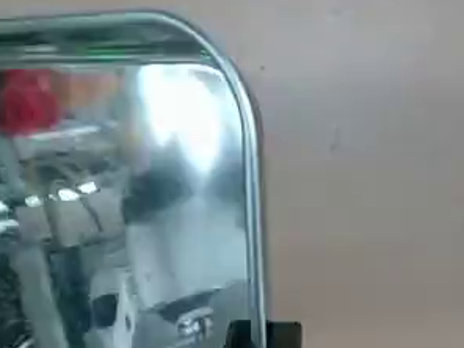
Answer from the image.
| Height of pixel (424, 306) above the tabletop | 0 mm |
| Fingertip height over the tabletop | 405 mm |
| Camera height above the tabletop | 557 mm |
